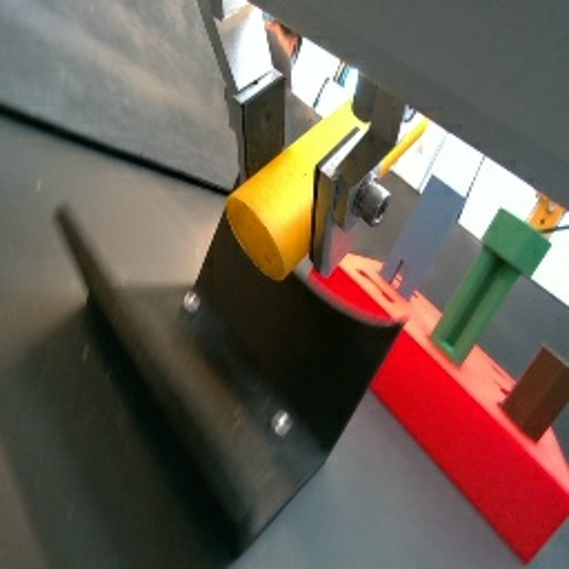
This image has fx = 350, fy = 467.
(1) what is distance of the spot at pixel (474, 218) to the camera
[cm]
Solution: 207.0 cm
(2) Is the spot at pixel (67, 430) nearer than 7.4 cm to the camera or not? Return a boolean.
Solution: false
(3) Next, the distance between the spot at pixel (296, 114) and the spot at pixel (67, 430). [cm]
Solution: 65.4 cm
